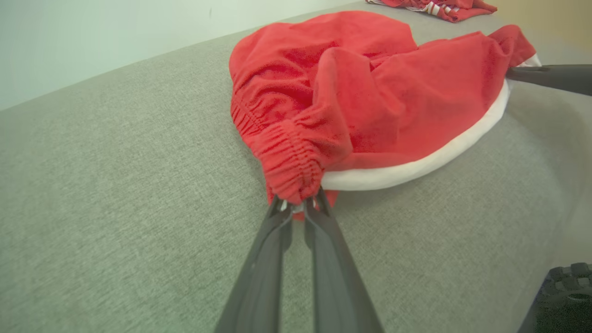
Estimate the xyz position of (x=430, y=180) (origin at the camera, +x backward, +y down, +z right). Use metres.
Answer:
(-0.159, 0.014, 0.095)

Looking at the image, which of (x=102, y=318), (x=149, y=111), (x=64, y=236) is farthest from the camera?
(x=149, y=111)

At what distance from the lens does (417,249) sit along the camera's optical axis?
0.425 feet

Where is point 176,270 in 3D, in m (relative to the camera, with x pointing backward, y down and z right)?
(-0.118, 0.059, -0.063)

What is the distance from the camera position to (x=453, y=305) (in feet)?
0.38

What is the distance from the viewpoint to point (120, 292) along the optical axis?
0.364 feet

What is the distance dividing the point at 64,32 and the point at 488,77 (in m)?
0.59

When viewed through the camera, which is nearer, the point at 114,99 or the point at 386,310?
the point at 386,310

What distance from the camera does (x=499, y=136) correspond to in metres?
0.19

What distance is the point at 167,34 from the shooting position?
444 mm

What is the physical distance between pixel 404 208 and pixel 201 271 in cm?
12.5

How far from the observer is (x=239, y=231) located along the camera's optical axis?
13.1 centimetres

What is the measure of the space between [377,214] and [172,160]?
0.14m

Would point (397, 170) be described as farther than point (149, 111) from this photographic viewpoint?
No

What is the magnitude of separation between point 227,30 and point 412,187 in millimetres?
532

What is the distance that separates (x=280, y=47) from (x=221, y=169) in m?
0.10

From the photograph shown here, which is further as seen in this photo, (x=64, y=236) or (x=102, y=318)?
(x=64, y=236)

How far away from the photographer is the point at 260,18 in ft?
1.78

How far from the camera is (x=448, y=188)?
0.15 meters

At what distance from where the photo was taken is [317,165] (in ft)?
0.32

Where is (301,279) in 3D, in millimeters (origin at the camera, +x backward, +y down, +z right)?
(-117, 62, 3)

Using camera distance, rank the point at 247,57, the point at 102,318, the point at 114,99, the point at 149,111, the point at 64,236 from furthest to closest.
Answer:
1. the point at 114,99
2. the point at 149,111
3. the point at 247,57
4. the point at 64,236
5. the point at 102,318

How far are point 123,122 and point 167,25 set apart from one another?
1.157 feet
